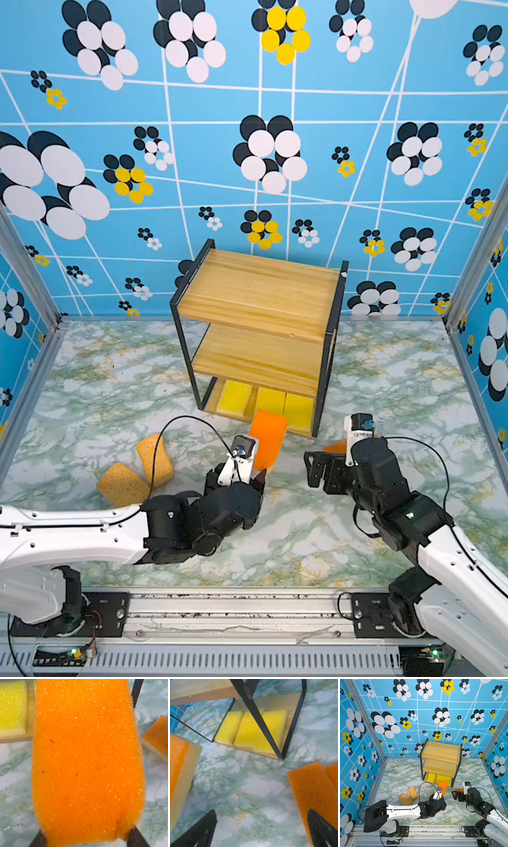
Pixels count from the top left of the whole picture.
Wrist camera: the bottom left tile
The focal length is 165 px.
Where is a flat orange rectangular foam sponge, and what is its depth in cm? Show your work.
Pixel: (87, 754)
Endpoints: (32, 757), (142, 757)
Apparent span = 142 - 32 = 110 px
Actual span ≈ 6.7 cm
Depth = focal length × actual span / apparent span = 165 × 6.7 / 110 = 10.1 cm
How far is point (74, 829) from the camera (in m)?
0.084
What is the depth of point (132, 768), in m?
0.098
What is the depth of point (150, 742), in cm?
27.8
